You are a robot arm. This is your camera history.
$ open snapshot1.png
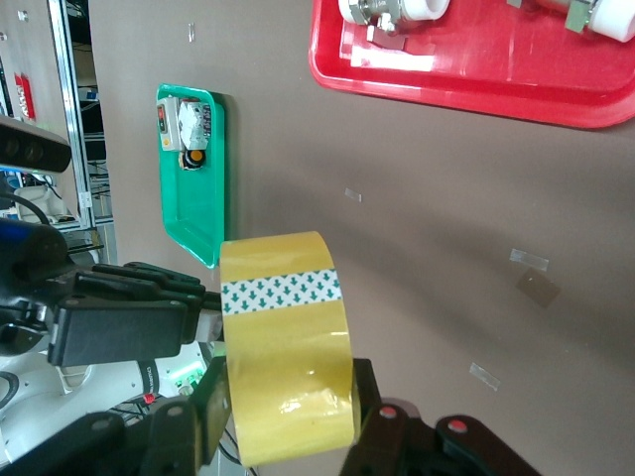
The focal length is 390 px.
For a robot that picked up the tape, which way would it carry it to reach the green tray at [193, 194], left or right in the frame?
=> left
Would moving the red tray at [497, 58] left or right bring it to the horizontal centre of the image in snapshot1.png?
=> left
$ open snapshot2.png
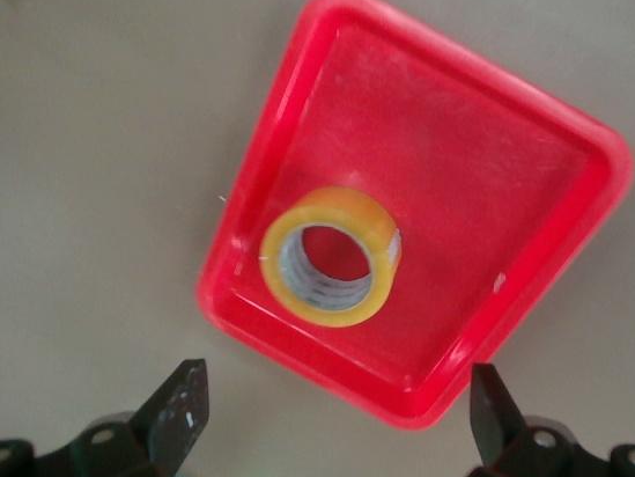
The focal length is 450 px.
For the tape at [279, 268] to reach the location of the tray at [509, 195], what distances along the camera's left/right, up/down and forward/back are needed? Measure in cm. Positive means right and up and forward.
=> (19, 6, -2)
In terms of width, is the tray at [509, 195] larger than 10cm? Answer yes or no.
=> yes
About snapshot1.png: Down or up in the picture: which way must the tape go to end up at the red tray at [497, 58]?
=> up
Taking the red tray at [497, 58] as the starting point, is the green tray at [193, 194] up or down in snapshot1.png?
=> down
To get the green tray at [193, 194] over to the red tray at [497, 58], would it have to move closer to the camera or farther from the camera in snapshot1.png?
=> closer
